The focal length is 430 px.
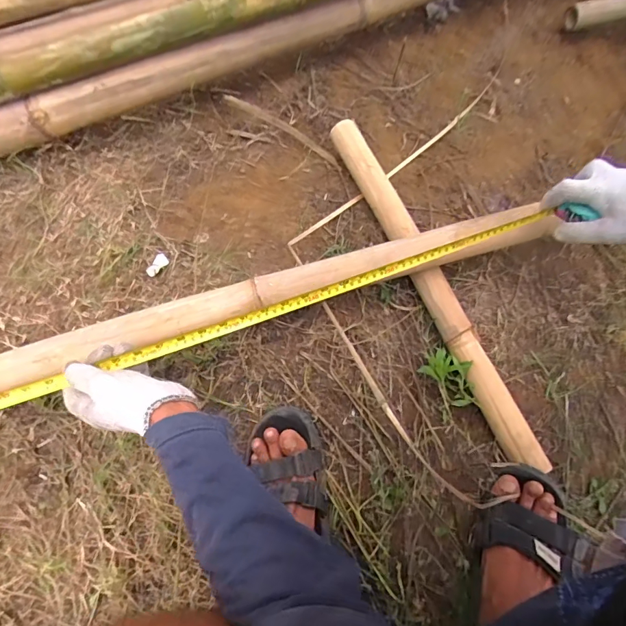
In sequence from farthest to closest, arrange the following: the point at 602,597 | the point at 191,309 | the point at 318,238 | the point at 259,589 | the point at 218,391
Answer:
the point at 318,238 > the point at 218,391 > the point at 191,309 > the point at 259,589 > the point at 602,597

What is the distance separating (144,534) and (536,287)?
0.686 metres

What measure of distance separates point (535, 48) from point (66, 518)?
113.8 cm

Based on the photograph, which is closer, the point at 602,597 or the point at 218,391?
the point at 602,597

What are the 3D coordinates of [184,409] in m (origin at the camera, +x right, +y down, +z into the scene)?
(-0.129, 0.097, 0.433)

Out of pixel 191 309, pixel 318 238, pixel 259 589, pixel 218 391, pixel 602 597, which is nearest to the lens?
pixel 602 597

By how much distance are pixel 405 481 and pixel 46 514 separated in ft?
1.648

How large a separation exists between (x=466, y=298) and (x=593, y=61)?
1.903 ft

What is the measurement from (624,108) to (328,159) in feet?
1.870

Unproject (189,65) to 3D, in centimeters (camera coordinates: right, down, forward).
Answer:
(-21.5, -43.1, 74.8)

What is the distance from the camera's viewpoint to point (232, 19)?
727mm

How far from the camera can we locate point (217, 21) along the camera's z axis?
28.38 inches

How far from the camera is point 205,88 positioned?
2.842 ft

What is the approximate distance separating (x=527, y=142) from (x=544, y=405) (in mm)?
467

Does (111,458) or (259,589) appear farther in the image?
(111,458)

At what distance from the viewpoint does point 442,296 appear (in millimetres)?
643

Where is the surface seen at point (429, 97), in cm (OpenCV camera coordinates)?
(22.2, -41.2, 82.2)

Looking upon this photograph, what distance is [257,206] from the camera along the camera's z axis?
74.8 cm

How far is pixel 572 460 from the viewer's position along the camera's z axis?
2.015 ft

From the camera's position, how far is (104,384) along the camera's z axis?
0.434m

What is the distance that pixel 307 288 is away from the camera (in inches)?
22.80

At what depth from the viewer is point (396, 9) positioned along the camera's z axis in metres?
0.851

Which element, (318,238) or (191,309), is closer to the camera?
(191,309)
